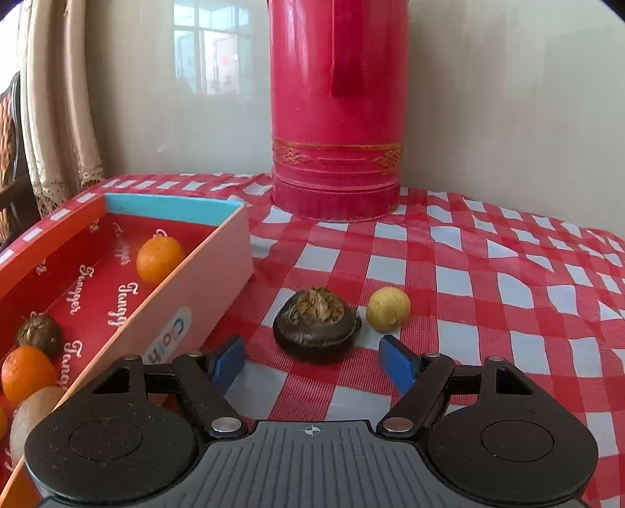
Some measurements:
- Guess how far the dark fruit at pixel [317, 324] is from the lens. In inches, please.
- 5.8 in.
- the depth at the checked tablecloth at pixel [488, 273]? In inches, please.
- 8.4 in.
- What's the depth to the small yellow fruit at pixel [389, 306]? In inches, please.
- 6.4 in.
- How much more depth does pixel [345, 278] have than pixel [275, 356]? In inches, please.
- 2.2 in.
- Is pixel [106, 361] or is pixel [483, 269] the farther one from the camera?
- Pixel [483, 269].
- Estimate depth: pixel [80, 181]. In inches, please.
- 18.6 in.
- What's the depth to pixel [95, 353]? In inches, please.
- 5.8 in.
- Is pixel [546, 147] less than 8 in away from where the picture was taken?
- Nope.
